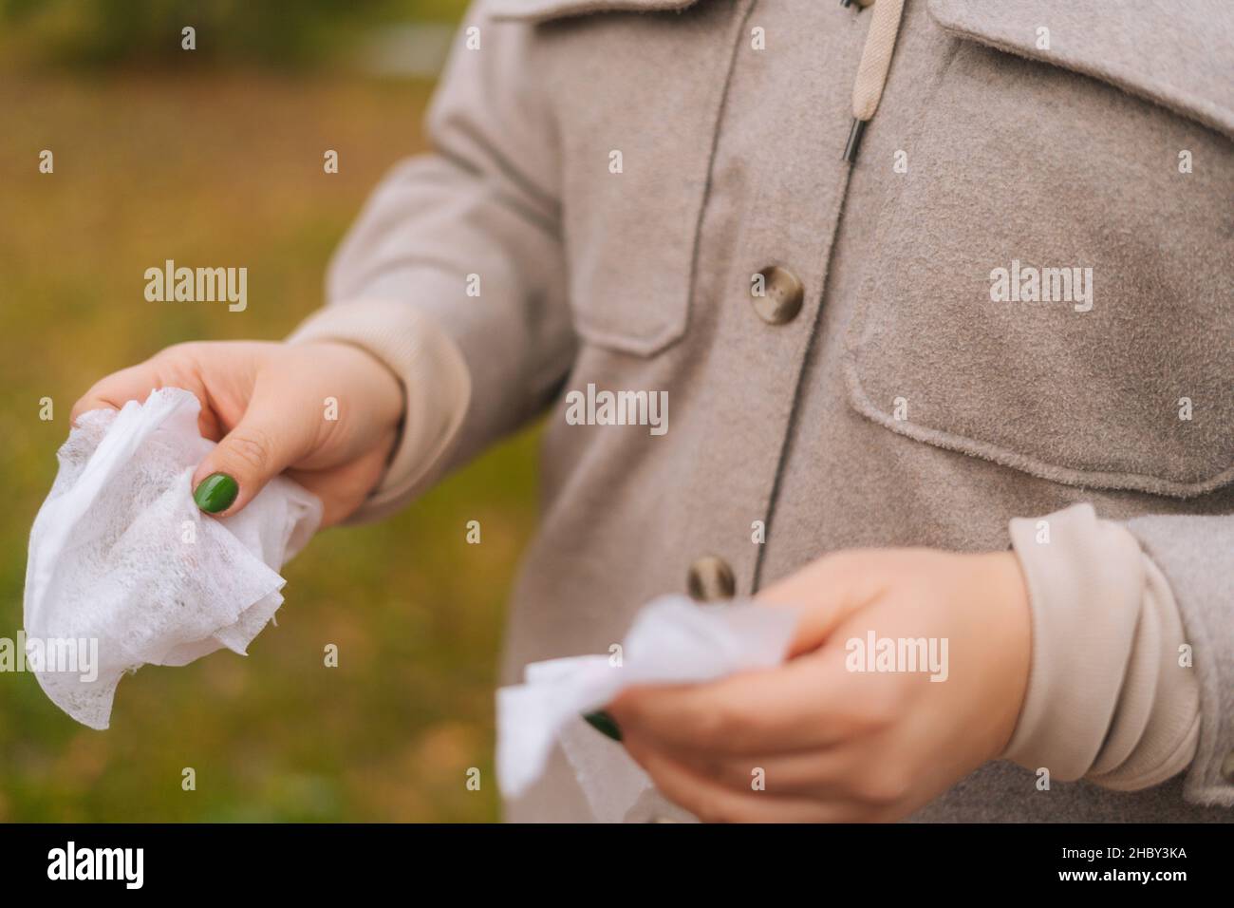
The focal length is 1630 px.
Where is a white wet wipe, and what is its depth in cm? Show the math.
Position in the image: (148, 554)
Edge pixels: (54, 702), (213, 443)
Apparent size = √((213 − 54)² + (702 − 443)²) = 304 px
Physical size ≈ 10.5 cm
Depth = focal length × physical size ÷ apparent size = 1630 × 10.5 ÷ 304 = 56.3 cm
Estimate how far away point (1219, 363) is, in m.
0.563
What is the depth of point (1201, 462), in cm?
58.3
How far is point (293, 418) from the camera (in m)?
0.597
